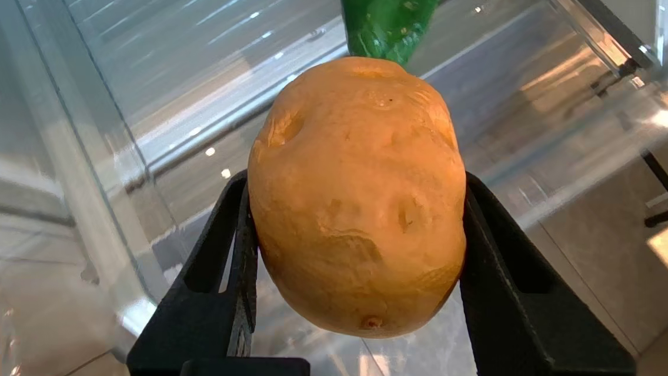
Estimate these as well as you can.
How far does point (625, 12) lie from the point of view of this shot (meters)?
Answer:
0.321 meters
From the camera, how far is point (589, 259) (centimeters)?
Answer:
107.7 centimeters
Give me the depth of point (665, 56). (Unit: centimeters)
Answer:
31.2 centimeters
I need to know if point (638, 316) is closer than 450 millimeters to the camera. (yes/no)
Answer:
No
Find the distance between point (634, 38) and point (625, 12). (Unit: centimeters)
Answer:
2.3 centimeters
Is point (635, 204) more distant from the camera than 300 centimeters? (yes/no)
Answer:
No
